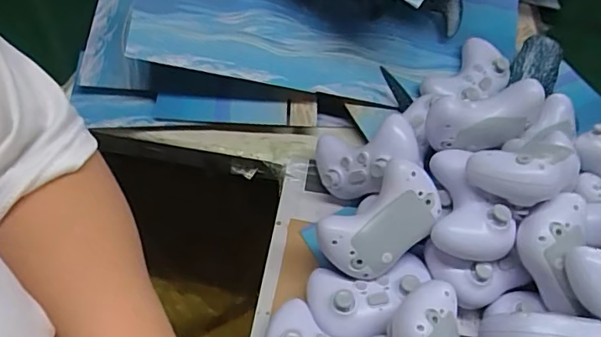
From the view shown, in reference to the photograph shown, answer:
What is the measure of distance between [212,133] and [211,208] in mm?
288

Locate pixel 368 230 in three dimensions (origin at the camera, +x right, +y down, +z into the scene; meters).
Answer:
(0.059, 0.053, 0.438)

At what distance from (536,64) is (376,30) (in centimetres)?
21.1

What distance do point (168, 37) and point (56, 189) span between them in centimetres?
33.2

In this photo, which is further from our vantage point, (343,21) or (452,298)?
(343,21)

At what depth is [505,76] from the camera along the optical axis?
598mm

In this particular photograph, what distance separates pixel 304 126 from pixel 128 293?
0.40 metres

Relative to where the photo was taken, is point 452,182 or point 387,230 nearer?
point 387,230

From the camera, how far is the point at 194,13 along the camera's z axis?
55.4cm

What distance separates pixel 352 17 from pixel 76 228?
1.478ft

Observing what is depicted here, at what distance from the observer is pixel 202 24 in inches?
21.87

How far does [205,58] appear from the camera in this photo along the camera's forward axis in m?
0.54

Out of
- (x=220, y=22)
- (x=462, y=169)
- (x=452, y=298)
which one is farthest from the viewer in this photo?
(x=220, y=22)

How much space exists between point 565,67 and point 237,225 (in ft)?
1.81

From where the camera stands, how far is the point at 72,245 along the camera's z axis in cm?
23.2

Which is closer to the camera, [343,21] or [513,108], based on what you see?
[513,108]

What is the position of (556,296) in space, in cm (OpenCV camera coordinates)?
(21.8, 10.9, 43.1)

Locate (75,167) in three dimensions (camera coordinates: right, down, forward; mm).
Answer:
(-116, -1, 262)

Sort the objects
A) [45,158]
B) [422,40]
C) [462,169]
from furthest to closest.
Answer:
[422,40]
[462,169]
[45,158]

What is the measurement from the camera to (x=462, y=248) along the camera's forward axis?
44.0 centimetres

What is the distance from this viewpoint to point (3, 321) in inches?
6.48

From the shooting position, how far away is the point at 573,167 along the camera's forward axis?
457 mm

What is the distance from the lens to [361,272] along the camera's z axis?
0.44 meters
